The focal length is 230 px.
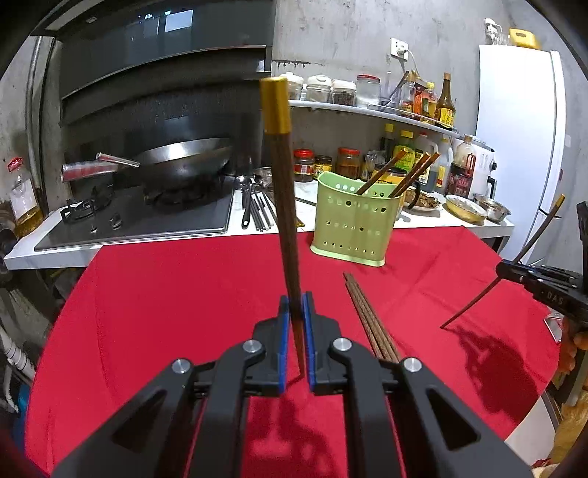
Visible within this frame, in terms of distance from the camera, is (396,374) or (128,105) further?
(128,105)

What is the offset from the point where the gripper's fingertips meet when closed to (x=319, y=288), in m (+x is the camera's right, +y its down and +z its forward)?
(0.040, 0.026, 0.206)

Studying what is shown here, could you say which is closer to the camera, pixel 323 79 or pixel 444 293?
pixel 444 293

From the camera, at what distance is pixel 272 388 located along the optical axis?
0.06m

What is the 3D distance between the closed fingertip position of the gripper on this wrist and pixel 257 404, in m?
0.14

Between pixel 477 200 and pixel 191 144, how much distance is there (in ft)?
3.67

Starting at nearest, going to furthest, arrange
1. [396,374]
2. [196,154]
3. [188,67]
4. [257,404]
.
1. [396,374]
2. [257,404]
3. [196,154]
4. [188,67]

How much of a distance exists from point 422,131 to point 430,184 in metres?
0.24

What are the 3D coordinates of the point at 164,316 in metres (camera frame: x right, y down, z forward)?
(-0.178, 0.095, 0.265)

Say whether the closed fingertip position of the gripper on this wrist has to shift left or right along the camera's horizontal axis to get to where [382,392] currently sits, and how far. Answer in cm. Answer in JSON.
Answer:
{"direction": "right", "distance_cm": 2.6}

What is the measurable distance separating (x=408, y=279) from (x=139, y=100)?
974mm

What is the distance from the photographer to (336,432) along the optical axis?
0.16 m

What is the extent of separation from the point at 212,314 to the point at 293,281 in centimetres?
22.8

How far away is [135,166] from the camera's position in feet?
1.25

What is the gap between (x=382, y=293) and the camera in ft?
1.08

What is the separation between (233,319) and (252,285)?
6.9cm

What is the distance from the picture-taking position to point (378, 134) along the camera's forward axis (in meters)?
0.79

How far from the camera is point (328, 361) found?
0.236 ft

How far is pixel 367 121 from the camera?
759mm

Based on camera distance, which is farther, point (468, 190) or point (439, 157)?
point (439, 157)

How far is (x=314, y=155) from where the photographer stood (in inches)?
31.91

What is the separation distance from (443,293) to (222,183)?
68.3 centimetres

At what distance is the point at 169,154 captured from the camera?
0.62 meters

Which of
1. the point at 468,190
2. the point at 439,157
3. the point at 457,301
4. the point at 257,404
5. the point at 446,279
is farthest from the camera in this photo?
the point at 439,157

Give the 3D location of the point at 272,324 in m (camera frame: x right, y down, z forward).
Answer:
(-0.009, 0.034, 0.095)

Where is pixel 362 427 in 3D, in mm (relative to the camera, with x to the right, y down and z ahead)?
(17, 45, 42)

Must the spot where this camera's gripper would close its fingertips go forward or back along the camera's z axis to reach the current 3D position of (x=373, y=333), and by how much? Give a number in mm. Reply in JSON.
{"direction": "forward", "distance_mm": 132}
